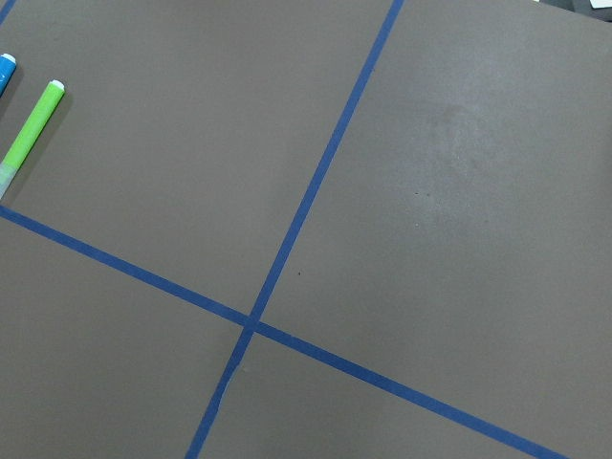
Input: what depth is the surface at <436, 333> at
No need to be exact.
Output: Around 38 cm
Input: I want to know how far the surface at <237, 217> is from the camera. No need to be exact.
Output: Around 42 cm
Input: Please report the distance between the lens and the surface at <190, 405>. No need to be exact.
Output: Around 38 cm
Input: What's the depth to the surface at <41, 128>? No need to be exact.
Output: Around 45 cm
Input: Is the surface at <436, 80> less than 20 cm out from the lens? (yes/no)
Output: No
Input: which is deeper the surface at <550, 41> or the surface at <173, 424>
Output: The surface at <550, 41>
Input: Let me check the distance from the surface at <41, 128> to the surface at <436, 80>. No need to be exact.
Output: Around 40 cm
